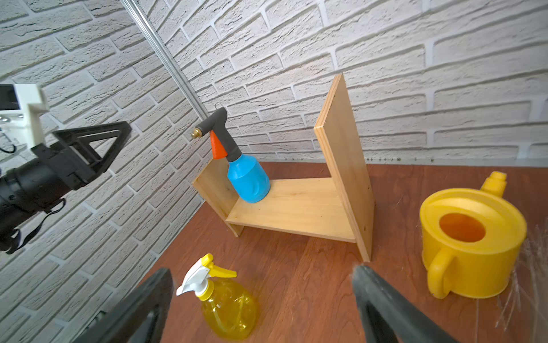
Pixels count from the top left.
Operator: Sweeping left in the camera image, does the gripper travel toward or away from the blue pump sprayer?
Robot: toward
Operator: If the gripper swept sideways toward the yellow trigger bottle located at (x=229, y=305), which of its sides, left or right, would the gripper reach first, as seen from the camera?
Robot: right
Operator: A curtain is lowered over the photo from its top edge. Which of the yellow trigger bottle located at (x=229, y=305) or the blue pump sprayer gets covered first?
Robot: the blue pump sprayer
